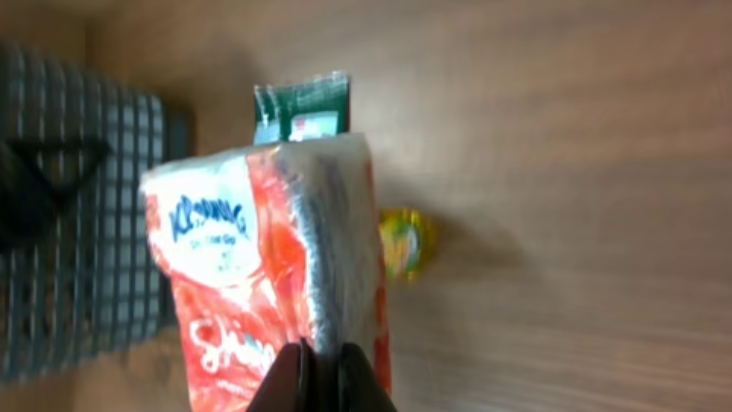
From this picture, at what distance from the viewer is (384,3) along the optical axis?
49.5 centimetres

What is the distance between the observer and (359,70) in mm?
512

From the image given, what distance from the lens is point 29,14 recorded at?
32.81 inches

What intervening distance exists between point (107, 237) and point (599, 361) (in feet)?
1.72

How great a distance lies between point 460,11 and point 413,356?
1.037 feet

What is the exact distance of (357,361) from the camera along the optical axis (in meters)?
0.08

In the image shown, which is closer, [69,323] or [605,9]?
[605,9]

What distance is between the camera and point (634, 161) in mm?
363

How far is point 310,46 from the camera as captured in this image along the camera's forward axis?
0.56 metres

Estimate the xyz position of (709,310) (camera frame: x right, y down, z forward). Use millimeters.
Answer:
(219, 67, 336)

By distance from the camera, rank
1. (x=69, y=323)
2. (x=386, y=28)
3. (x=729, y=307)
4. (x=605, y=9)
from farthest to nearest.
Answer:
1. (x=69, y=323)
2. (x=386, y=28)
3. (x=605, y=9)
4. (x=729, y=307)

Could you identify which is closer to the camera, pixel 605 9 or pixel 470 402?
pixel 605 9

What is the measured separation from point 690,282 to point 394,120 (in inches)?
10.54

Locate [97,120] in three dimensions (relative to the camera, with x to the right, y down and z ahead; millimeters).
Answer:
(-328, -104, 570)

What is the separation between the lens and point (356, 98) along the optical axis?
513 millimetres

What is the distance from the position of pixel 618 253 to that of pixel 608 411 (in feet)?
0.37

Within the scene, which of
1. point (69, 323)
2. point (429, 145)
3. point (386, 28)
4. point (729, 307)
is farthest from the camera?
point (69, 323)

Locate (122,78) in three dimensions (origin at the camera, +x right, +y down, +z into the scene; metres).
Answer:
(-0.431, -0.225, 0.825)

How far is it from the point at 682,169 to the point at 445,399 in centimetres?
25.8

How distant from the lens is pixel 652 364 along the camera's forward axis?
0.35m

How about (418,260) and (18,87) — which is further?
(18,87)

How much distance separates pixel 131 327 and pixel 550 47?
0.56 metres

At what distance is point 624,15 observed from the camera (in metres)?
0.37
